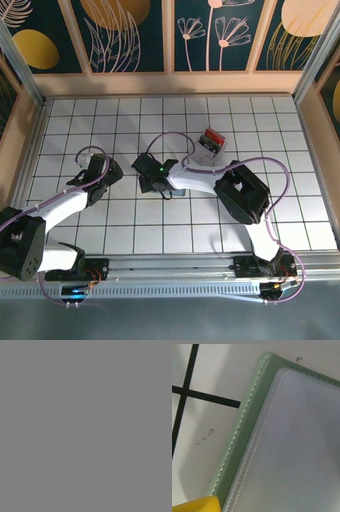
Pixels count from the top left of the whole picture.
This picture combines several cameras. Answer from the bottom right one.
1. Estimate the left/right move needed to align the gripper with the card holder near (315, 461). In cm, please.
Right by 1.3 centimetres
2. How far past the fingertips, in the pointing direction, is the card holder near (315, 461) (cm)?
Approx. 1.3 centimetres
